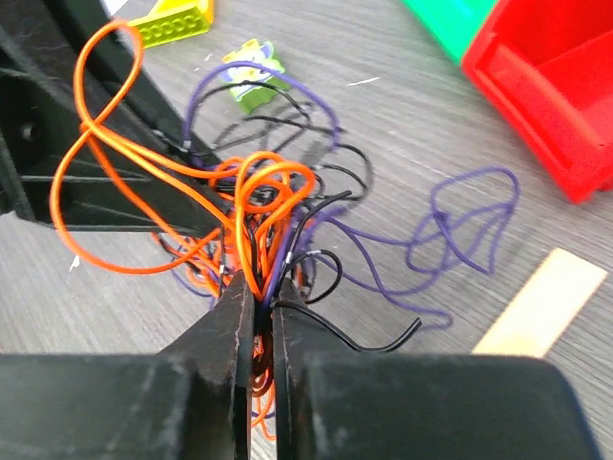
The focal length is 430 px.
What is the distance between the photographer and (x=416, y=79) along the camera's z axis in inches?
13.11

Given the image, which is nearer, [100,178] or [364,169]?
[100,178]

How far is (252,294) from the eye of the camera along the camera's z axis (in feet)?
0.391

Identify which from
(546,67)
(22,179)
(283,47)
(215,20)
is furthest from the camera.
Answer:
(215,20)

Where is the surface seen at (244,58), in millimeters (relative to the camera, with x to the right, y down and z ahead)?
(-57, -155, 389)

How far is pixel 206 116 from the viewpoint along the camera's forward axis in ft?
1.314

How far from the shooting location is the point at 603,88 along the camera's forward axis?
0.900 ft

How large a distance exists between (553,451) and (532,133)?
0.803ft

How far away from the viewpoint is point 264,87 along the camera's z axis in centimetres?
36.8

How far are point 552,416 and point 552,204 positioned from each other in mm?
253

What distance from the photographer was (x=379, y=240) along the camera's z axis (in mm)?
280

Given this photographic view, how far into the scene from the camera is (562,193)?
256mm

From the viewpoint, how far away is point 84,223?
167mm

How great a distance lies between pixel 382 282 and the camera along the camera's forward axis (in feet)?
0.876

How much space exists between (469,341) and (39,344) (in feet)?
1.074

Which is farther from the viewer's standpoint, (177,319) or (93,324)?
(93,324)

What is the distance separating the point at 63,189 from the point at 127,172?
3.3cm

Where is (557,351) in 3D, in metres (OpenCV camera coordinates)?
(0.123, 0.060, 0.220)

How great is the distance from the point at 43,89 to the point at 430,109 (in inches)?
9.90

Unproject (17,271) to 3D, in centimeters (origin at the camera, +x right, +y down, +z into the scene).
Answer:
(-28.0, 4.0, 39.5)

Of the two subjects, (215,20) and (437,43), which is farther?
(215,20)

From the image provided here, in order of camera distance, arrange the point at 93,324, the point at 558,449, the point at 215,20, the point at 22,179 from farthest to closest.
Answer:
the point at 215,20 → the point at 93,324 → the point at 22,179 → the point at 558,449

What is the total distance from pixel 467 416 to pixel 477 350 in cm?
20.6
